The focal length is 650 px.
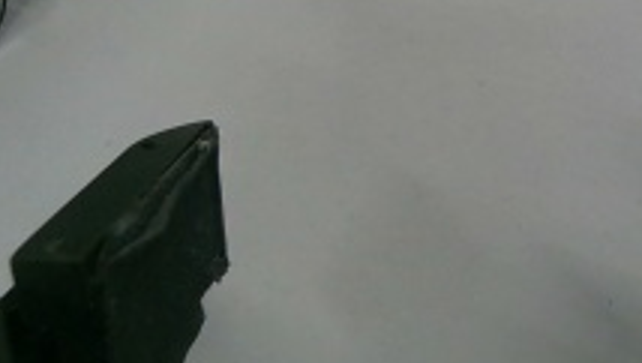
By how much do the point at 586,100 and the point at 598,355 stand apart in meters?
0.06

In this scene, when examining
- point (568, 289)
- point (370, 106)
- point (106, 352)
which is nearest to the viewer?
point (106, 352)

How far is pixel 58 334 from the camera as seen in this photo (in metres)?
0.07

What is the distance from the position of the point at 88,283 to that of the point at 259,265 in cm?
7.0

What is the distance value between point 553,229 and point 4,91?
0.13 meters

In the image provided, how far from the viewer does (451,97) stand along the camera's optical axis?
146 millimetres

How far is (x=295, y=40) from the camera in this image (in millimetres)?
159

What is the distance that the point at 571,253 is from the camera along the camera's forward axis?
0.13 meters

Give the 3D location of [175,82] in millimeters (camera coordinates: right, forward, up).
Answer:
(-34, 158, 24)

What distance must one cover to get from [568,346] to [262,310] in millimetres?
58

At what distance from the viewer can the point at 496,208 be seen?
0.434 ft

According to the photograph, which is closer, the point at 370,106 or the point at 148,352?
the point at 148,352

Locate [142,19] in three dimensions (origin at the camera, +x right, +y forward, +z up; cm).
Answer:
(-4.4, 16.9, 4.1)

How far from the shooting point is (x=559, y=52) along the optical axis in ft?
0.48

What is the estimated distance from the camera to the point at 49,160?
0.501 ft

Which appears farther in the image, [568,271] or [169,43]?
[169,43]

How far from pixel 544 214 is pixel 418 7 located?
0.205 ft

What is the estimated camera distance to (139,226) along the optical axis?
0.07 meters

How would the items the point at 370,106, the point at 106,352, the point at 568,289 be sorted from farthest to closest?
1. the point at 370,106
2. the point at 568,289
3. the point at 106,352

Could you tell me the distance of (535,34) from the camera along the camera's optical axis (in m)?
0.15

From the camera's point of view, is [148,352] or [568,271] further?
[568,271]

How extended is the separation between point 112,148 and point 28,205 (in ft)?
0.07

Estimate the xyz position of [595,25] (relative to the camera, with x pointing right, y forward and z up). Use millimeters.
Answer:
(67, 150, 38)
